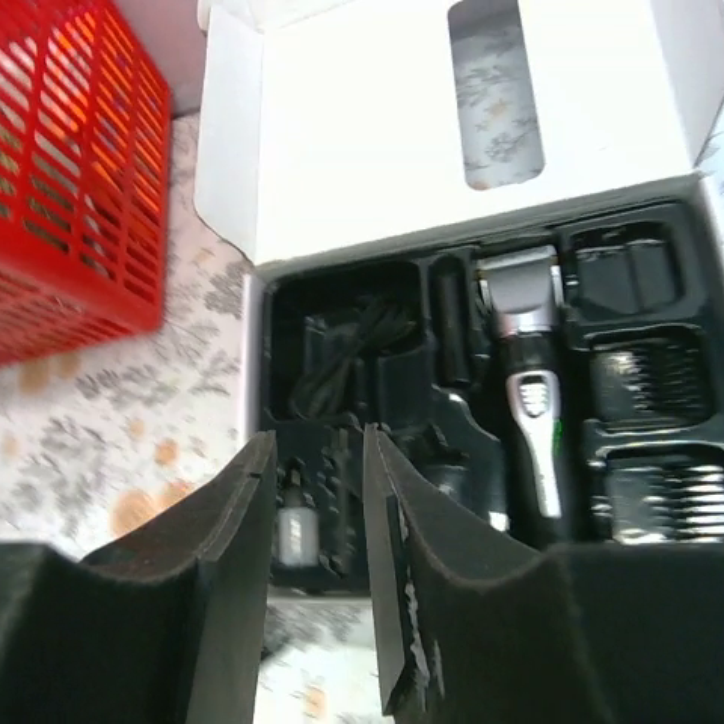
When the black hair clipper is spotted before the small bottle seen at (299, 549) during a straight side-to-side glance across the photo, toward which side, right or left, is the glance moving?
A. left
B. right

A. left

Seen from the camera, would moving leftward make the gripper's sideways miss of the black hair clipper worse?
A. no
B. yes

B. yes

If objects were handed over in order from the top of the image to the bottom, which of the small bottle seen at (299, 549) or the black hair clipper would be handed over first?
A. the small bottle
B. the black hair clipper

B. the black hair clipper

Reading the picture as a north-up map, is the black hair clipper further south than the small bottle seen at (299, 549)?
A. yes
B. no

B. no

